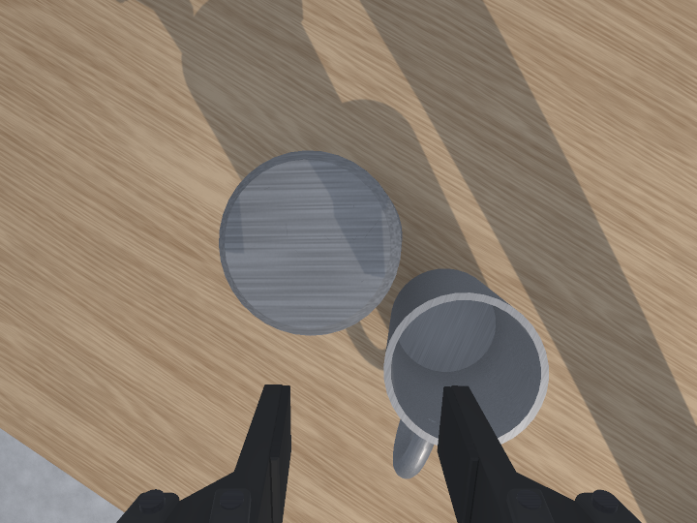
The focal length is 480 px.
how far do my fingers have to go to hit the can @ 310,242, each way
Looks like 18 millimeters to the left, 33 millimeters up and 65 millimeters forward.
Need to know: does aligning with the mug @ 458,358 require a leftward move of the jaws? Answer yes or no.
no
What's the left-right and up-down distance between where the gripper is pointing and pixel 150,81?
Move 124 millimeters to the left and 95 millimeters up to align with pixel 150,81.
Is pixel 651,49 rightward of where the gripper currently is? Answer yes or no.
yes
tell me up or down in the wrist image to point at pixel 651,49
Move up in the image.
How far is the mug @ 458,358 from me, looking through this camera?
Maybe 292 millimeters.
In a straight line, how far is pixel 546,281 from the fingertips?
I estimate 189 millimeters.
